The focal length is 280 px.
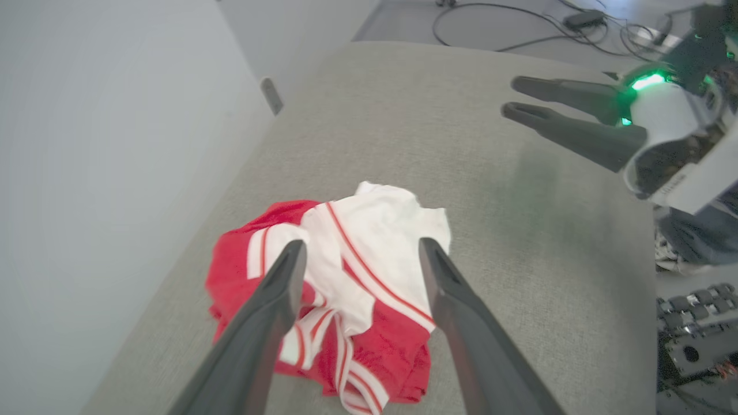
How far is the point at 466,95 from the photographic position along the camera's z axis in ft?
1.362

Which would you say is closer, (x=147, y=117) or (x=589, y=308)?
(x=589, y=308)

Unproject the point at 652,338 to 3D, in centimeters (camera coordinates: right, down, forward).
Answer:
(26.3, 12.7, 24.7)

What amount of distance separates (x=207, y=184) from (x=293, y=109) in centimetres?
20.8

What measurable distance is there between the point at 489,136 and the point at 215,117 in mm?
448

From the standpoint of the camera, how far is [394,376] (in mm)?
211

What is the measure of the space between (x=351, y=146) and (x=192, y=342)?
282 mm

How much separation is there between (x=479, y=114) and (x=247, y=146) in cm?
43.9

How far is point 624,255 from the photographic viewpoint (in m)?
0.283

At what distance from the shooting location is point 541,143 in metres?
0.353

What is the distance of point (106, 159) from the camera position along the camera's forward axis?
1.147 ft

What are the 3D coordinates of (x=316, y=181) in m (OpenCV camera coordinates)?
(-0.063, -0.023, 0.357)

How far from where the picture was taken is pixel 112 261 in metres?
0.376

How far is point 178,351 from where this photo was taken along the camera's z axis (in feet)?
0.894

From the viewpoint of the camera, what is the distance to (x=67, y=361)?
1.113 ft

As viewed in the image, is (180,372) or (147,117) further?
(147,117)
